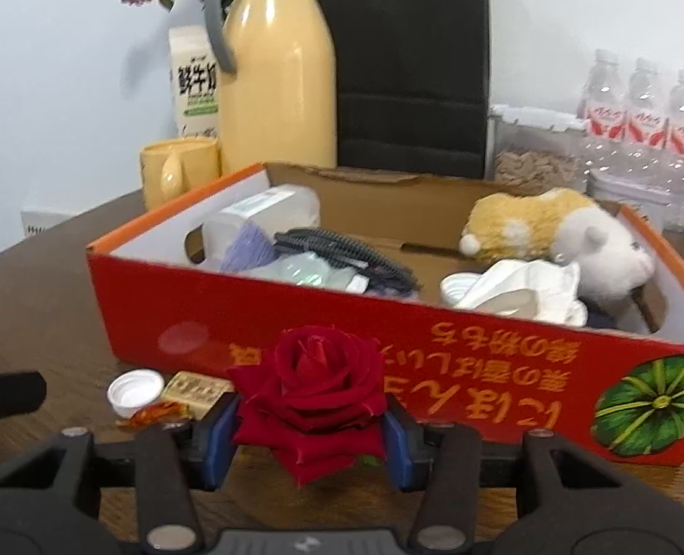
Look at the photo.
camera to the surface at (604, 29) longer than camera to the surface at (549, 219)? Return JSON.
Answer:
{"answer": true}
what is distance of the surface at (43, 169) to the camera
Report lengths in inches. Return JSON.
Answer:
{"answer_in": 39.4}
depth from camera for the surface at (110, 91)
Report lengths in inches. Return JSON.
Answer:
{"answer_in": 32.6}
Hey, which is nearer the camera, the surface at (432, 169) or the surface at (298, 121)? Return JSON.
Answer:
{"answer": "surface at (298, 121)"}
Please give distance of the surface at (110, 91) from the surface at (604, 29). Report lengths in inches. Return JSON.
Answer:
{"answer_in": 36.1}
